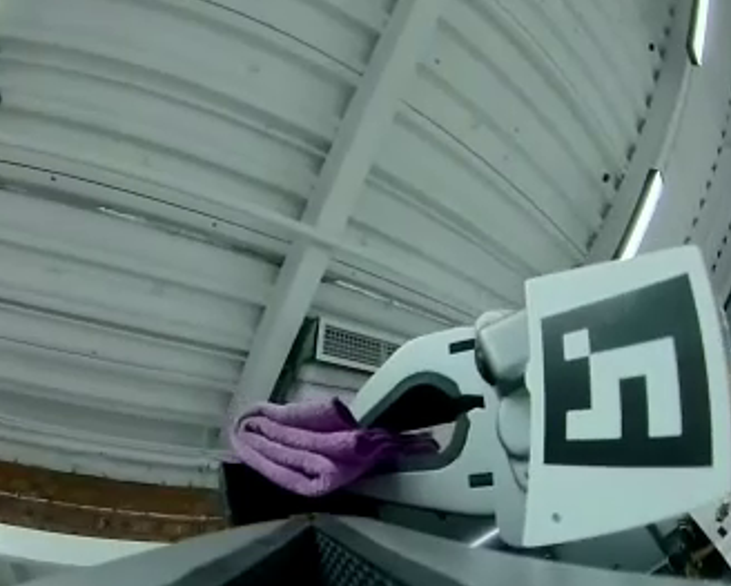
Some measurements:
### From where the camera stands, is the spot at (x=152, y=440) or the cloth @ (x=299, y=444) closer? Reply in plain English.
For the spot at (x=152, y=440) versus the cloth @ (x=299, y=444), closer to the camera is the cloth @ (x=299, y=444).

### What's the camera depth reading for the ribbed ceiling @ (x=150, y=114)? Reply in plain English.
From where the picture was taken, the ribbed ceiling @ (x=150, y=114) is about 0.96 m away.

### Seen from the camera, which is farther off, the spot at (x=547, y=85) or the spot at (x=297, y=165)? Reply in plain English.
Of the spot at (x=547, y=85) and the spot at (x=297, y=165), the one farther from the camera is the spot at (x=547, y=85).

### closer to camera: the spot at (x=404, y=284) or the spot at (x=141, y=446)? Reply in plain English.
Comparing how far the spot at (x=404, y=284) and the spot at (x=141, y=446) are from the camera, the nearer is the spot at (x=141, y=446).

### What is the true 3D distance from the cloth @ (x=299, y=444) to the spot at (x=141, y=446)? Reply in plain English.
The straight-line distance between the cloth @ (x=299, y=444) and the spot at (x=141, y=446) is 1.33 m.

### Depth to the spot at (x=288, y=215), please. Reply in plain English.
The camera sees the spot at (x=288, y=215) at a depth of 1.30 m.

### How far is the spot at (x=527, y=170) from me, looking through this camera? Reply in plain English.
The picture puts the spot at (x=527, y=170) at a depth of 1.75 m.

